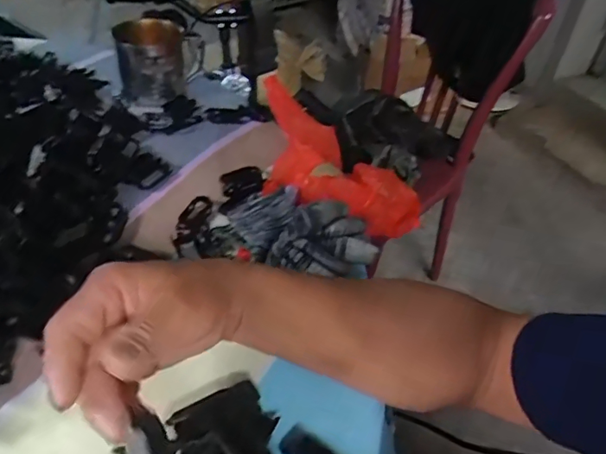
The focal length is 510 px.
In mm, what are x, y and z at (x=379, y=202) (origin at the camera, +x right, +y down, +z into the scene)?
(81, -26, 538)

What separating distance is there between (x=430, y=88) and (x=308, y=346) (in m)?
2.021

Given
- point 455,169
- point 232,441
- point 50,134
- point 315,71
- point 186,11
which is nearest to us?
point 232,441

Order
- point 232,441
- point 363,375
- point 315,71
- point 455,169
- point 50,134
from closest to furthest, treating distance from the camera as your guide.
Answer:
point 232,441 → point 363,375 → point 50,134 → point 455,169 → point 315,71

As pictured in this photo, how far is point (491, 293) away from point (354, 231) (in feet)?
5.109

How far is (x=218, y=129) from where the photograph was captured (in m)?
0.663

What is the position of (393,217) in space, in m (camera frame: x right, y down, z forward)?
(0.097, -0.010, 0.544)

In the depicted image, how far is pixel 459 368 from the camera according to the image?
37.4cm

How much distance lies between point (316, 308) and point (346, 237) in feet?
0.432

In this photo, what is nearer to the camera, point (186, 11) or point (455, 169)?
point (186, 11)

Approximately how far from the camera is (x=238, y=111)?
69.1cm

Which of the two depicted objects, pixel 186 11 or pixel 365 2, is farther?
pixel 365 2

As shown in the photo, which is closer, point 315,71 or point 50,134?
point 50,134

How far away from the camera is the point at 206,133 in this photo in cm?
66.1

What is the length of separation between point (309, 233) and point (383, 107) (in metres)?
0.835

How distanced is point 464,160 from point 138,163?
98.4cm

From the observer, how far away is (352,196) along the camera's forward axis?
54.5 cm

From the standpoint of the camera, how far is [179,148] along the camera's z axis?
628 millimetres

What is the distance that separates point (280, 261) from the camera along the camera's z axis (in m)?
0.459

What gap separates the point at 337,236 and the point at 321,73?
2.267 meters

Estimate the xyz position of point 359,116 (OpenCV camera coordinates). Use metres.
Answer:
(0.138, -0.272, 1.244)

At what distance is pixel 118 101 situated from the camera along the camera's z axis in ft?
2.335

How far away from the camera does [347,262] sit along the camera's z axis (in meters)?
0.477
